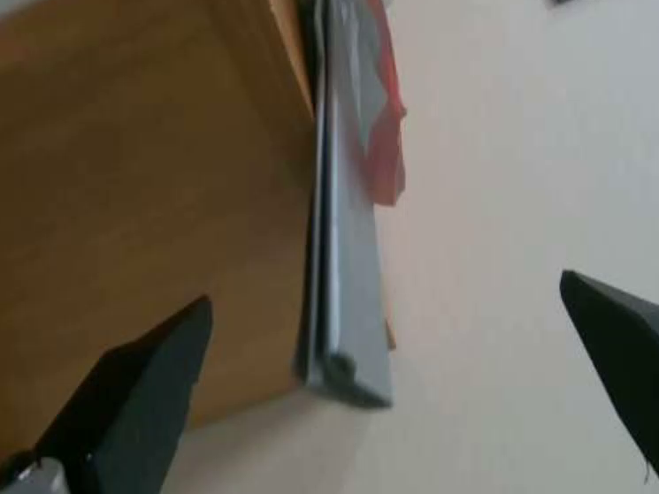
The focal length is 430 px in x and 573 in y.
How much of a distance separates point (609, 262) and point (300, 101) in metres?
0.341

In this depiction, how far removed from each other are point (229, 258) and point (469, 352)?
248 millimetres

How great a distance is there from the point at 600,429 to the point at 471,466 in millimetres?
102

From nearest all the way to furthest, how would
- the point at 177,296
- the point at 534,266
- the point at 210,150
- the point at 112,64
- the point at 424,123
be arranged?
the point at 112,64
the point at 210,150
the point at 177,296
the point at 534,266
the point at 424,123

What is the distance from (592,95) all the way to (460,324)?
0.215 meters

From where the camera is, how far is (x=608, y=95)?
15.53 inches

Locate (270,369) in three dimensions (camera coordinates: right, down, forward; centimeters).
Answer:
(-4.3, 6.7, 31.6)

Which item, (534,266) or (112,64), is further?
(534,266)

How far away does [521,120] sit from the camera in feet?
1.341

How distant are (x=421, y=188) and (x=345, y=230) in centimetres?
31.5

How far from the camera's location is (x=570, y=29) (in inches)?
16.67

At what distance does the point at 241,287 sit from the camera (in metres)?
0.207

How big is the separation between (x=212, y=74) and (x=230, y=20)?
0.047ft

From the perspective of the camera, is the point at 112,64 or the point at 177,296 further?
the point at 177,296

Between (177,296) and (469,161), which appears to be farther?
(469,161)

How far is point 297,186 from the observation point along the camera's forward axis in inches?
6.08

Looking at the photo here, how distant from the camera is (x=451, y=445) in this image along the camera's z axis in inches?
13.56

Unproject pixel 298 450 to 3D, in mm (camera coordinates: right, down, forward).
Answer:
(-27, 134, 376)

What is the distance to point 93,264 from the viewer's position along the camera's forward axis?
16.8 centimetres

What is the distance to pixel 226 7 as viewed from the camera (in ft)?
0.322

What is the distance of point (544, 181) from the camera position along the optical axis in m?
0.386

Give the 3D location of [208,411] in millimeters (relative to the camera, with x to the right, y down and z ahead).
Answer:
(-103, 106, 373)

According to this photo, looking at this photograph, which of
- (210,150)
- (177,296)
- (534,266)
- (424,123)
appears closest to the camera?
(210,150)
